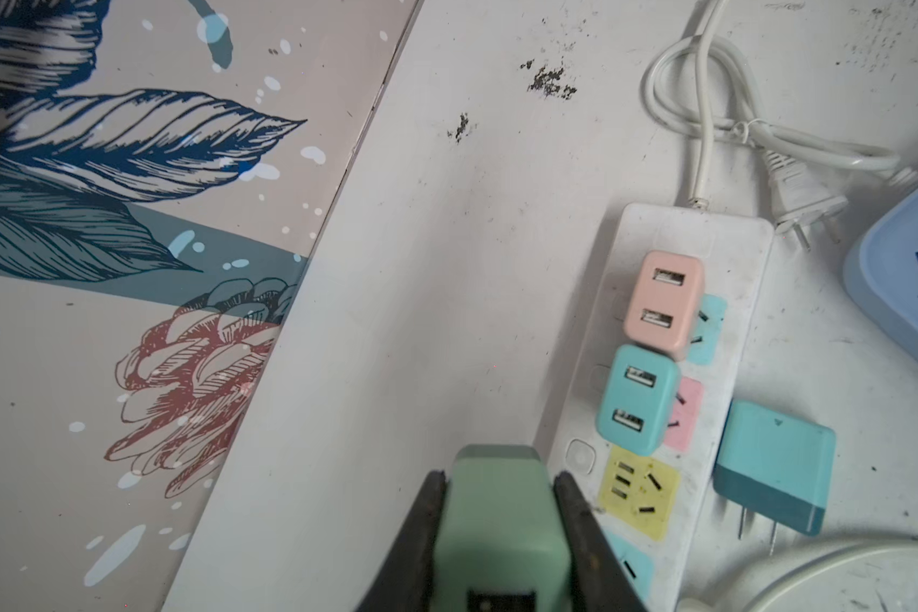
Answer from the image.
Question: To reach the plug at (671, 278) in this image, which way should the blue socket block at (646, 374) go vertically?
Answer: Up

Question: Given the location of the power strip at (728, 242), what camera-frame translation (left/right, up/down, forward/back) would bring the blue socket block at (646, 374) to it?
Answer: Right by 2.2in, up by 2.3in and forward by 1.2in

